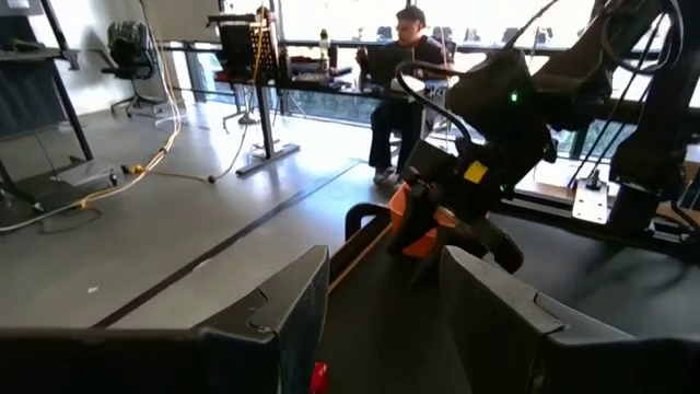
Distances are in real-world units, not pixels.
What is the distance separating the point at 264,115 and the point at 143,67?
209.9 cm

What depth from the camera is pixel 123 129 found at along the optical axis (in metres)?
4.053

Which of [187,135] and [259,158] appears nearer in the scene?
[259,158]

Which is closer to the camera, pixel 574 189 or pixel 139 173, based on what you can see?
pixel 574 189

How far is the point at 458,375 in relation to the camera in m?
0.367

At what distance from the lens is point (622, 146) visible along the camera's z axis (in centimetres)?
53.1

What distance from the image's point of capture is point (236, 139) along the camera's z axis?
377.4 centimetres

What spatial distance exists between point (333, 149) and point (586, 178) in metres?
2.823

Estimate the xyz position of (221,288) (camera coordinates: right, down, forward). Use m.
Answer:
(-0.670, 0.445, 1.795)

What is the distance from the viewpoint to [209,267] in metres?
1.947

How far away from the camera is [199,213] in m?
2.458

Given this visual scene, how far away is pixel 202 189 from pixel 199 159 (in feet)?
2.202

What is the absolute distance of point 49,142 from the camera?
314.3 centimetres

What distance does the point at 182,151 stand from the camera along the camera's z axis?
11.493 ft

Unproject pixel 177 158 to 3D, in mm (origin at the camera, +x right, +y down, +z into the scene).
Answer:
(-1672, -407, 3358)

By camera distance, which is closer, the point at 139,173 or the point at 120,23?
the point at 139,173

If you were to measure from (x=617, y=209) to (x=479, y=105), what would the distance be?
17.15 inches

